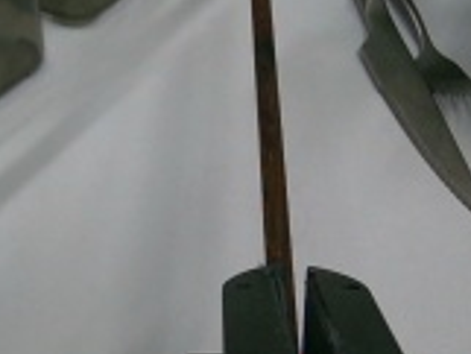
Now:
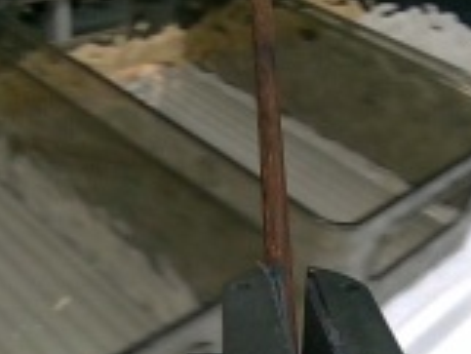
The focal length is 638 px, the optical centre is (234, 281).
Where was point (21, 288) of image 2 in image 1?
out of view
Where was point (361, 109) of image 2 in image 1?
out of view
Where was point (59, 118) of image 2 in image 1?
out of view
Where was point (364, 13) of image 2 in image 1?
out of view
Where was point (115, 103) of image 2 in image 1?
out of view
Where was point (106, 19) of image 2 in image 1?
out of view
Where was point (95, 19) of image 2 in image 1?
out of view
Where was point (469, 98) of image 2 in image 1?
out of view
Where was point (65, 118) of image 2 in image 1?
out of view
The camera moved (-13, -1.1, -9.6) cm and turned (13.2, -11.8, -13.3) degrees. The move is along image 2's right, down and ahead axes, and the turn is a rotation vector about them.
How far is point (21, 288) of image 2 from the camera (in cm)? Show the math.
Match in image 1: out of view, so can't triangulate
Depth by eye ≈ 27.6 cm
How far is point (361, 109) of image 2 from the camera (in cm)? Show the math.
Match in image 1: out of view, so can't triangulate
Depth by eye ≈ 37.0 cm
